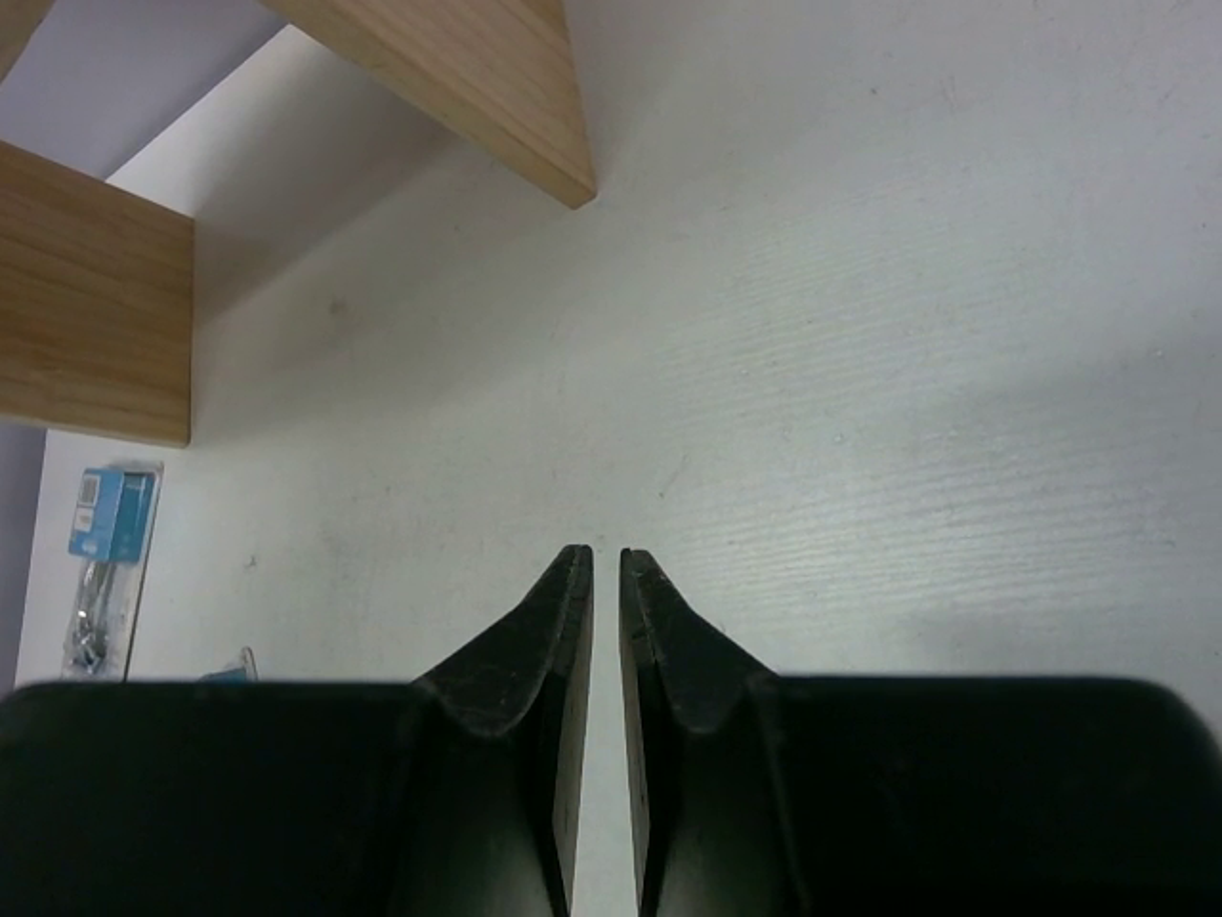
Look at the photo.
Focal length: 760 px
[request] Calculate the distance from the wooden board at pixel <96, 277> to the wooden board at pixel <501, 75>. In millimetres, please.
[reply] 395mm
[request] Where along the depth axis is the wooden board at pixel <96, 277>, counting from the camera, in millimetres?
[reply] 536mm
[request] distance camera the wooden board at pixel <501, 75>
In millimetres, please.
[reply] 313mm
